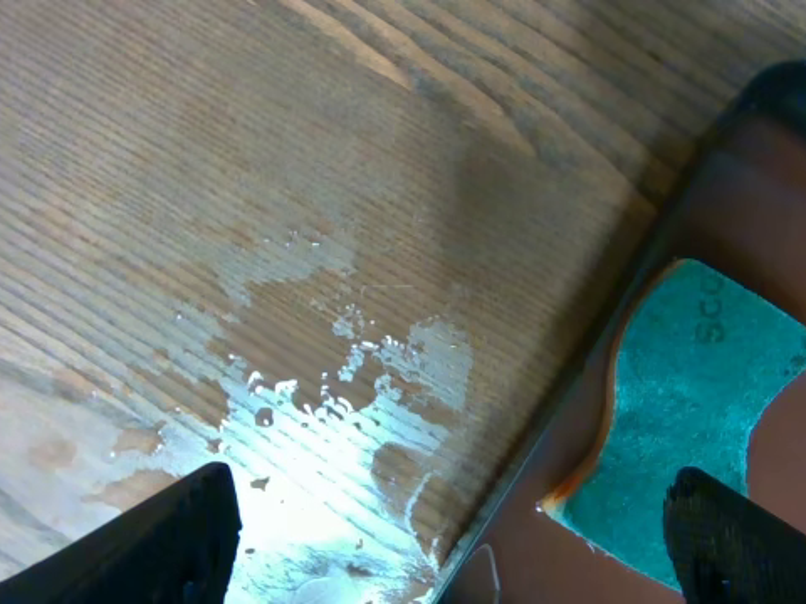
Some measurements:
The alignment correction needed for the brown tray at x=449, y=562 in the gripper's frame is 0.001 metres left and 0.138 metres down.
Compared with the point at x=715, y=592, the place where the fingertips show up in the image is higher.
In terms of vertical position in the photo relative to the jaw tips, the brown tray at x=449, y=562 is further down.
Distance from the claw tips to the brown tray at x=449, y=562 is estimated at 0.167 metres.
